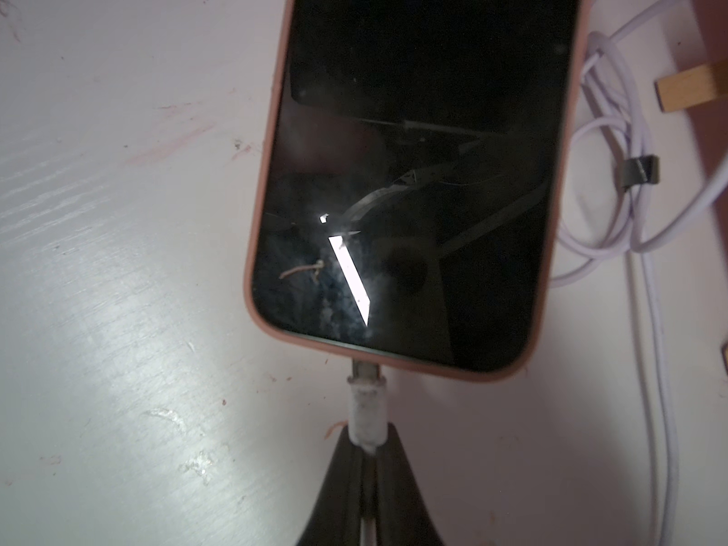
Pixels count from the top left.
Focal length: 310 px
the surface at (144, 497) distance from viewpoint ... 111 mm
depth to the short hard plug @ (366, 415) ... 78 mm
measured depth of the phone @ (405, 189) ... 75 mm
